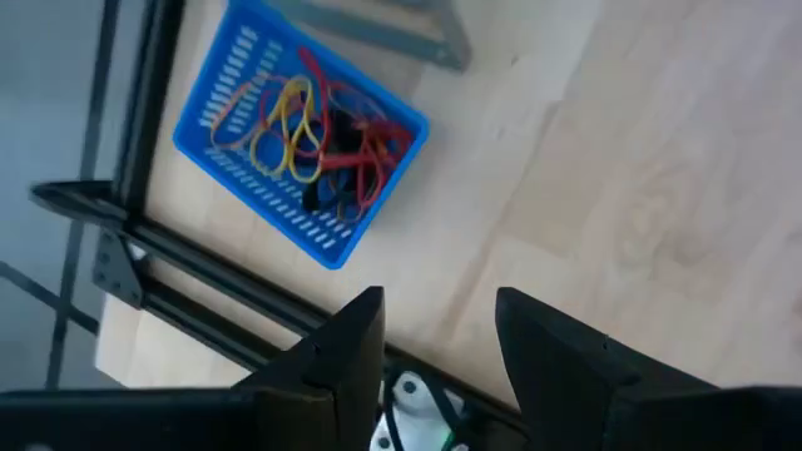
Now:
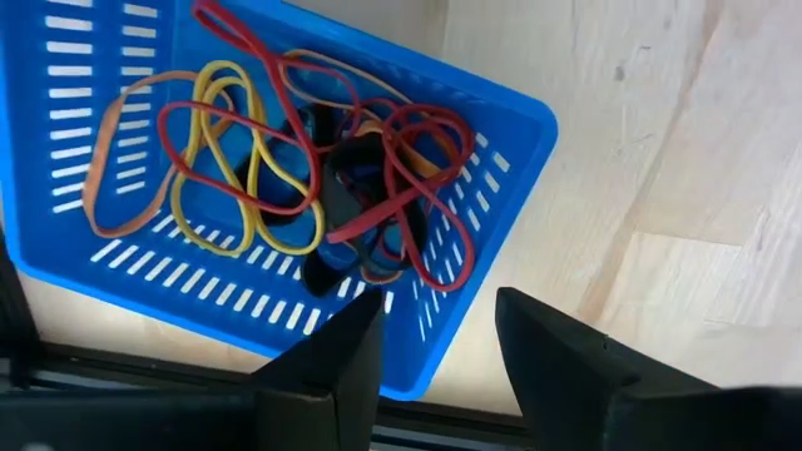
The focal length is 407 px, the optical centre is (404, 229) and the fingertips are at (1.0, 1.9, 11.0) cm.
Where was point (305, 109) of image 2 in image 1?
[333, 110]
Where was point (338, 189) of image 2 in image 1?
[334, 148]
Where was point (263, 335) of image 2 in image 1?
[280, 218]
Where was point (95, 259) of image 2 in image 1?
[207, 153]
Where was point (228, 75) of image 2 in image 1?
[303, 85]
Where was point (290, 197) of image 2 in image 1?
[310, 149]
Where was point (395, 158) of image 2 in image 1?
[367, 141]
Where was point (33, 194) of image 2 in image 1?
[195, 109]
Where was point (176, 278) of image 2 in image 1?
[244, 179]
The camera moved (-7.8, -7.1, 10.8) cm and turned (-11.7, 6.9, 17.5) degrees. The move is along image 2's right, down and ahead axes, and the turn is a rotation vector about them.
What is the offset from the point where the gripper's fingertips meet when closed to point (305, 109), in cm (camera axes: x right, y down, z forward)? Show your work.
Same point in image 1: (333, 110)
Lens distortion: small
Without the rotation = (333, 110) rotated by (11.7, -6.9, -17.5) degrees = (223, 47)
Parallax in x = 223 - 305 = -82 px
Pixels from centre = 223 - 404 = -181 px
Depth = (focal length * move right - pixels from centre * move ahead) / parallax = (407 * (-7.8) - (-181) * 10.8) / (-82) = (-3174.6 - (-1954.8)) / (-82) = -1219.8 / (-82) = 14.9 cm
Right of the camera = (x - centre x) * depth / focal length = (305 - 404) * 14.9 / 407 = -3.6 cm
Down from the camera = (y - centre y) * depth / focal length = (109 - 229) * 14.9 / 407 = -4.4 cm
From the fingertips = (right, down, depth) - fingertips = (-3.6, -4.4, 14.9) - (1.0, 1.9, 11.0) = (-4.6, -6.3, 3.9) cm
Between the fingers? no
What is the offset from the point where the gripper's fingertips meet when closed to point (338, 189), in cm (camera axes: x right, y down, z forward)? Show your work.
Same point in image 1: (334, 148)
Lens distortion: small
Without the rotation = (334, 148) rotated by (11.7, -6.9, -17.5) degrees = (240, 89)
Parallax in y = 89 - 189 = -100 px
Pixels from centre = 89 - 229 = -140 px
Depth = (focal length * move down - pixels from centre * move ahead) / parallax = (407 * (-7.1) - (-140) * 10.8) / (-100) = (-2889.7 - (-1512)) / (-100) = -1377.7 / (-100) = 13.8 cm
Right of the camera = (x - centre x) * depth / focal length = (338 - 404) * 13.8 / 407 = -2.2 cm
Down from the camera = (y - centre y) * depth / focal length = (189 - 229) * 13.8 / 407 = -1.4 cm
From the fingertips = (right, down, depth) - fingertips = (-2.2, -1.4, 13.8) - (1.0, 1.9, 11.0) = (-3.2, -3.3, 2.8) cm
Between the fingers? no
